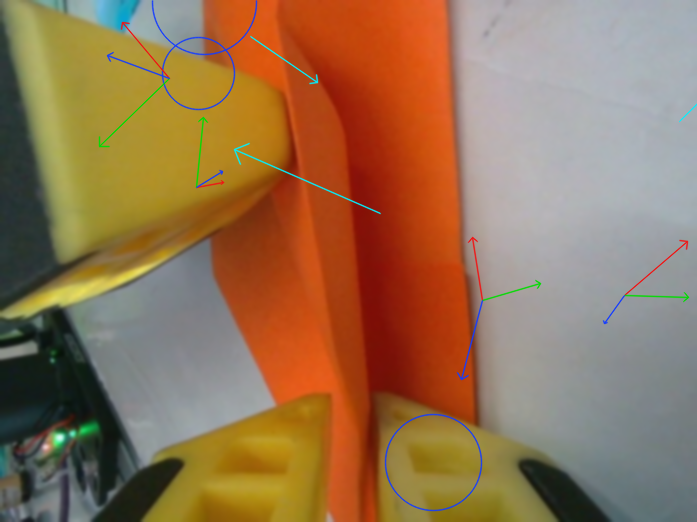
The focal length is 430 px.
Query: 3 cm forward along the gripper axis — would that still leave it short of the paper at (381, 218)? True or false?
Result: false
